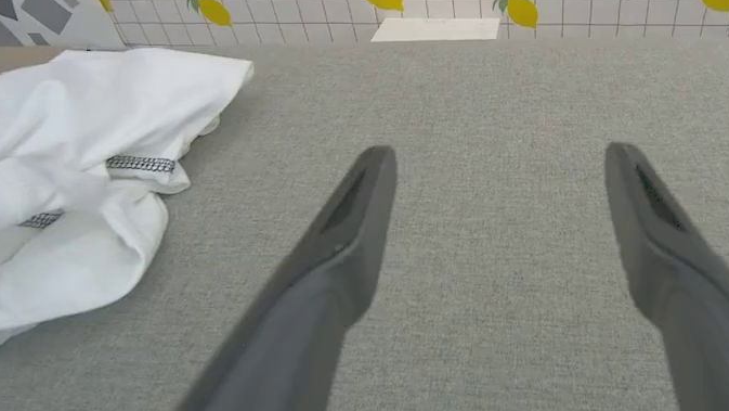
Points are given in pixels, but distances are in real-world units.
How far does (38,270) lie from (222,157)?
0.121m

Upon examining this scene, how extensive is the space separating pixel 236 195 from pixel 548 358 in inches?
7.88

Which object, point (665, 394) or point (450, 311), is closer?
point (665, 394)

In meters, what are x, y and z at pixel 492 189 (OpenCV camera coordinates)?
(0.070, -0.009, 0.294)

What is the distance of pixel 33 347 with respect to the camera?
0.950 ft

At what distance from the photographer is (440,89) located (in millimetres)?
377

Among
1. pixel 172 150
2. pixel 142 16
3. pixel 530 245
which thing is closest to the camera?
pixel 530 245

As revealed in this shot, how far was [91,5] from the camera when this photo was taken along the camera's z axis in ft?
3.638

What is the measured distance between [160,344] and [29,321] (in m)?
0.054

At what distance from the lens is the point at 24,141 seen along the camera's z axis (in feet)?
0.975

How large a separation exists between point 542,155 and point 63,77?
268 mm

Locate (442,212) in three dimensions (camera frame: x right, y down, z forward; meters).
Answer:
(0.041, 0.004, 0.290)

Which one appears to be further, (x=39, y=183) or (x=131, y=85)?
(x=131, y=85)

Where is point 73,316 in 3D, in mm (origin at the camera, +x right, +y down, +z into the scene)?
(-138, 51, 297)

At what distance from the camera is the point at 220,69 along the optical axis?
0.354m

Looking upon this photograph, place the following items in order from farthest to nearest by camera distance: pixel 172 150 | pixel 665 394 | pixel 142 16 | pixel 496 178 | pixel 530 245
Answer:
pixel 142 16 → pixel 172 150 → pixel 496 178 → pixel 530 245 → pixel 665 394

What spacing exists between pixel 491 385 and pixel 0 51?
4.568 feet

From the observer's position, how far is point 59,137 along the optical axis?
29.8 cm

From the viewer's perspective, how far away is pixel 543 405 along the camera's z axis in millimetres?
211

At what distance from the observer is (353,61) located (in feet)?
1.417

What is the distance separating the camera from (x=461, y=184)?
0.302 m

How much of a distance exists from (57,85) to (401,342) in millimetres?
223

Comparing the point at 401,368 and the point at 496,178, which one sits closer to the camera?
the point at 401,368
